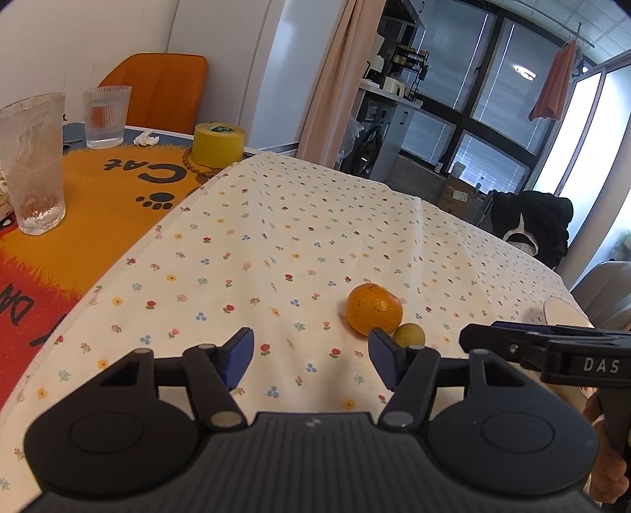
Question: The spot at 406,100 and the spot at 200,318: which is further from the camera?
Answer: the spot at 406,100

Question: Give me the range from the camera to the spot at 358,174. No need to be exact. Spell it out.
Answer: one hundred ninety centimetres

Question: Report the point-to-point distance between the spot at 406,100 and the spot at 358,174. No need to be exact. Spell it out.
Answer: seventy-two centimetres

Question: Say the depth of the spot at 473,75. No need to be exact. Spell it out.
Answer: two hundred centimetres

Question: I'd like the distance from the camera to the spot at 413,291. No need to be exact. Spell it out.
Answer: twenty-eight centimetres

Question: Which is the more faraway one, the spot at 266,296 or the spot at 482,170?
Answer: the spot at 482,170

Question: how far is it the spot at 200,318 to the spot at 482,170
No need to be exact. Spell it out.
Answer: two hundred ninety-two centimetres

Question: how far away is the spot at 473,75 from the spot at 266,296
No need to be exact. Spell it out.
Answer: two hundred ninety-five centimetres

